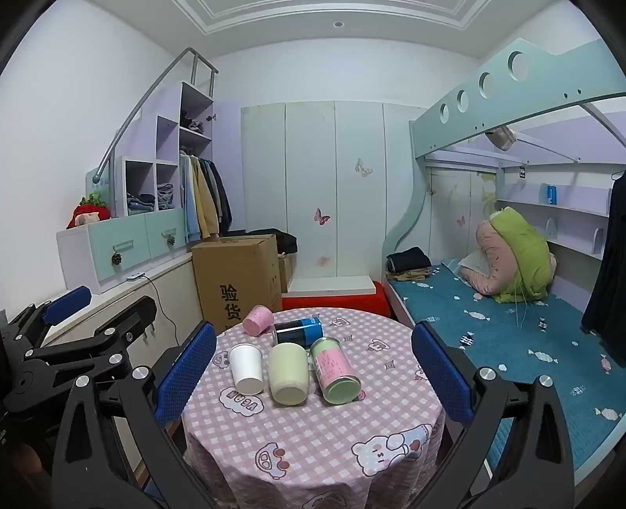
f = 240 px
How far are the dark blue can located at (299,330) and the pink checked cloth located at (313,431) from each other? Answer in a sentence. It's about 9.9 inches.
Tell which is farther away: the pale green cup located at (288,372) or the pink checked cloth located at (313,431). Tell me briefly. The pale green cup.
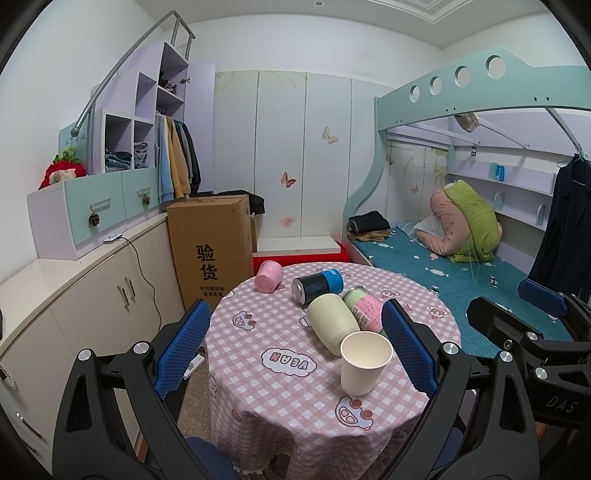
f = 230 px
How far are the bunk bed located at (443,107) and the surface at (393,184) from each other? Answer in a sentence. It's about 42.8 inches.
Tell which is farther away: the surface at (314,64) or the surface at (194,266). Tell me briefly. The surface at (314,64).
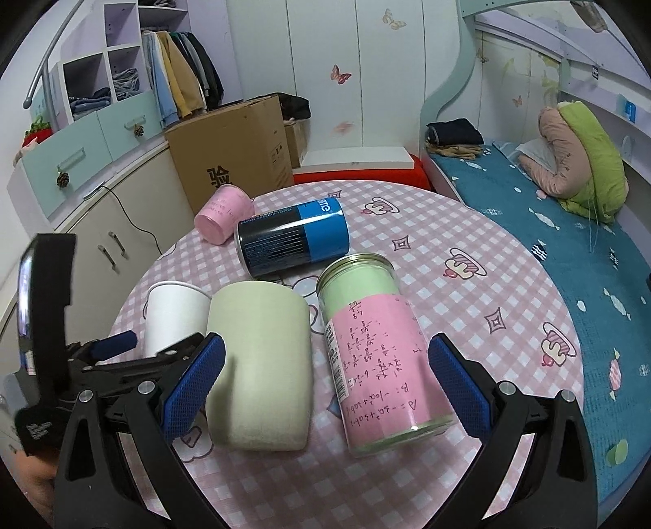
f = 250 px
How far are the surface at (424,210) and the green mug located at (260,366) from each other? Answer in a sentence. It's about 12.3 inches.
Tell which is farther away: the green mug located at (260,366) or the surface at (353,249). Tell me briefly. The surface at (353,249).
